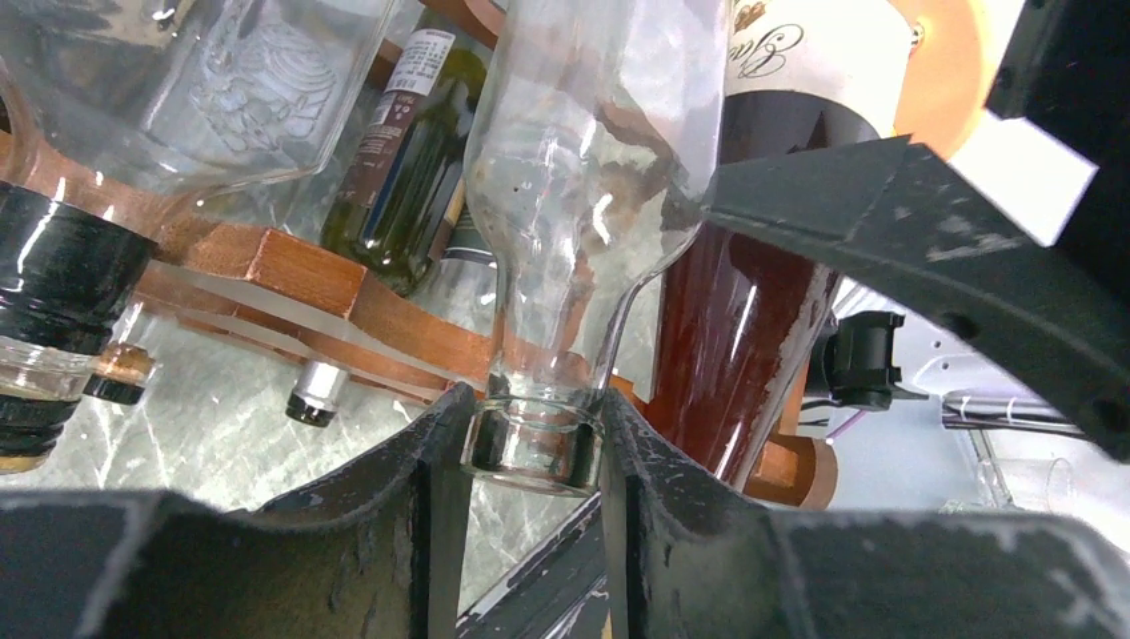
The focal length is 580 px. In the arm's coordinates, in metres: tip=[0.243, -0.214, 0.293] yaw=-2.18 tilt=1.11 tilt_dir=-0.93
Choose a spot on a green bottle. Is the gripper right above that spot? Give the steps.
Green bottle: at (387, 229)
Spot straight below the gripper: (540, 390)
Error right in the image ≈ 0.014 m, ignoring height (the point only appears left of the landing spot because of the viewpoint)
Error up in the image ≈ 0.101 m
Image right, in the arm's axes = (cos(yaw), sin(yaw)) = (cos(-2.18), sin(-2.18)) = (-0.572, -0.820)
Image up, in the arm's axes = (-sin(yaw), cos(yaw)) = (0.820, -0.572)
Move = error right · image right + error up · image up = 0.014 · (-0.572, -0.820) + 0.101 · (0.820, -0.572) = (0.075, -0.069) m
New position = tip + move = (0.243, -0.214) + (0.075, -0.069) = (0.318, -0.283) m
Length of the move = √(0.075² + (-0.069)²) = 0.102 m
Lined up (within 0.02 m)? 0.102 ≥ 0.02, so no
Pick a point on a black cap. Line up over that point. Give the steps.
Black cap: at (304, 413)
Spot straight below the gripper: (540, 390)
Error right in the image ≈ -0.023 m
Error up in the image ≈ -0.011 m
Image right, in the arm's axes = (cos(yaw), sin(yaw)) = (cos(-2.18), sin(-2.18)) = (-0.572, -0.820)
Image up, in the arm's axes = (-sin(yaw), cos(yaw)) = (0.820, -0.572)
Move = error right · image right + error up · image up = -0.023 · (-0.572, -0.820) + (-0.011) · (0.820, -0.572) = (0.004, 0.025) m
New position = tip + move = (0.243, -0.214) + (0.004, 0.025) = (0.247, -0.189) m
Length of the move = √(0.004² + 0.025²) = 0.025 m
Lined up to begin with (within 0.02 m)? 0.025 ≥ 0.02, so no
